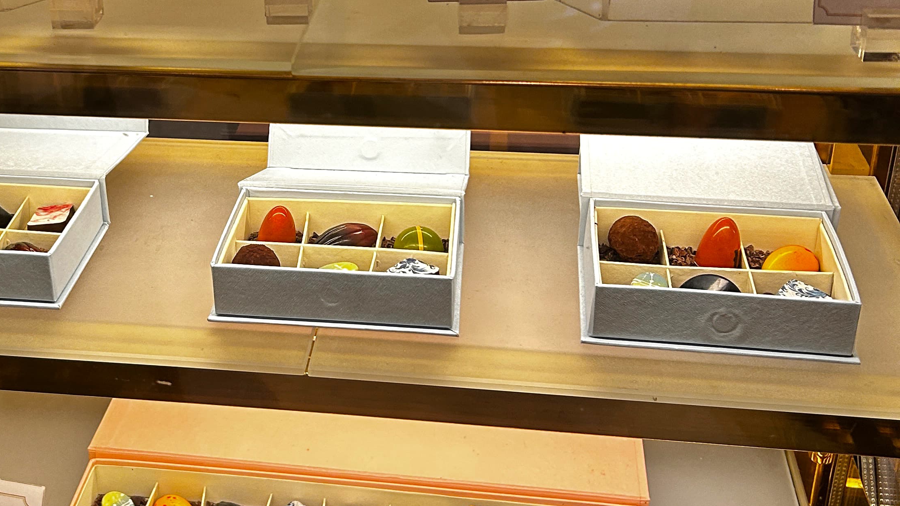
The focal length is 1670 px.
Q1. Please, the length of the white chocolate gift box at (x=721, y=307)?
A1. Roughly 126 mm

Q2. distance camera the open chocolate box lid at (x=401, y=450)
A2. Roughly 887 mm

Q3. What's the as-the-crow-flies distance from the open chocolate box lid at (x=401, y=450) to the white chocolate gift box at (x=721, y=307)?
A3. Roughly 220 mm

